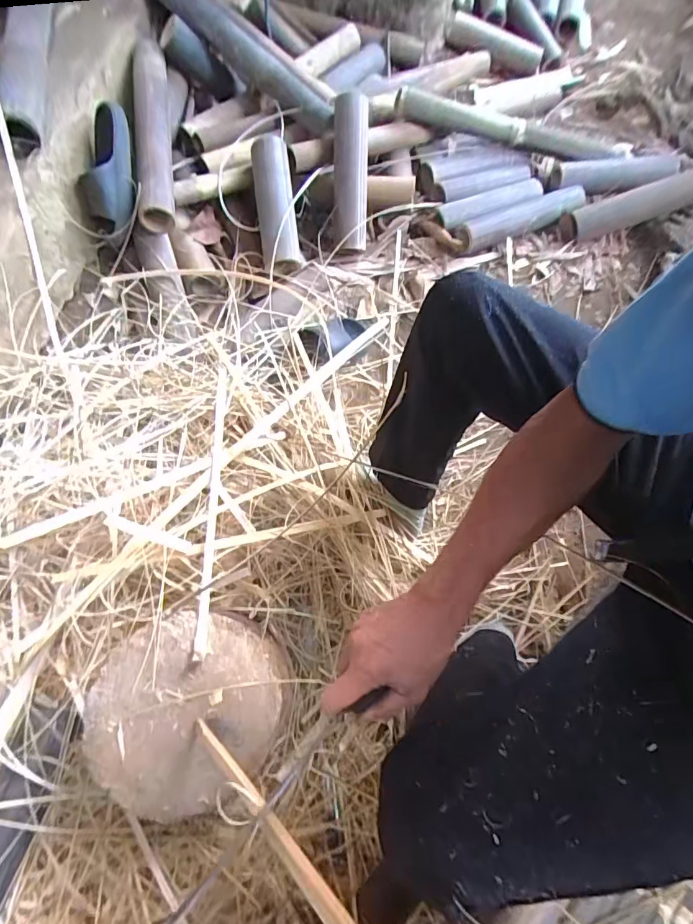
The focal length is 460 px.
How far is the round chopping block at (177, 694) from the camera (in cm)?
64.6
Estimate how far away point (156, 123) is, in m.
0.93
